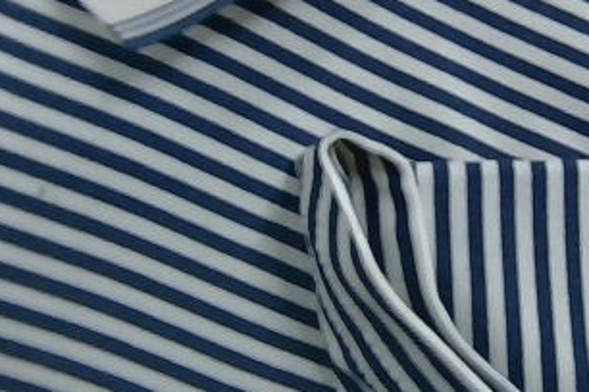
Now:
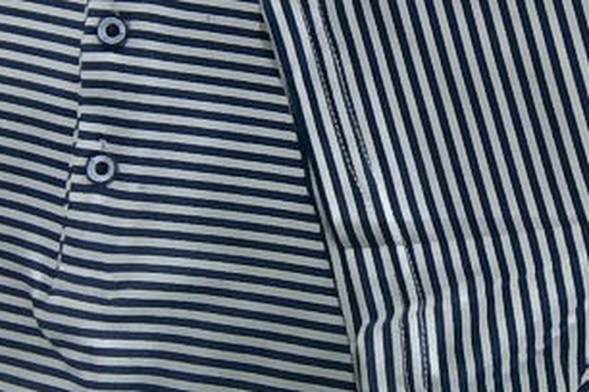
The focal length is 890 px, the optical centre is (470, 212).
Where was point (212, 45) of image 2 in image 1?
[34, 244]
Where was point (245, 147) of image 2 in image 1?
out of view
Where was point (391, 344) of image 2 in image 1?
out of view
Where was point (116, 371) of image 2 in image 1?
out of view
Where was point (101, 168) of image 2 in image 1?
out of view
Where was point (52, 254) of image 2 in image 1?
out of view
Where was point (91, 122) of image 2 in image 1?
out of view
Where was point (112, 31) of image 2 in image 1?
out of view
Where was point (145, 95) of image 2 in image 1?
out of view
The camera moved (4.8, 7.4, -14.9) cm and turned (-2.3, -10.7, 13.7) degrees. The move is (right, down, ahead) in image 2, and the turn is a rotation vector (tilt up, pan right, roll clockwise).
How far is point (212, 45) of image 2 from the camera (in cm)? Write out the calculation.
Match in image 1: (34, 244)
Lens distortion: small
Corrected for the turn = (34, 244) rotated by (2.3, 10.7, -13.7) degrees = (238, 284)
Shift in y = 284 − 45 = 239 px
Pixels from centre = 284 − 212 = 72 px
Depth = (focal length × move down − pixels from centre × move ahead) ÷ shift = (890 × 7.4 − 72 × (-14.9)) ÷ 239 = (6586 − (-1072.8)) ÷ 239 = 7658.8 ÷ 239 = 32.0 cm
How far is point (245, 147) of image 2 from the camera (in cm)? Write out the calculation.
Match in image 1: out of view, so can't triangulate
Estimated depth ≈ 32.0 cm
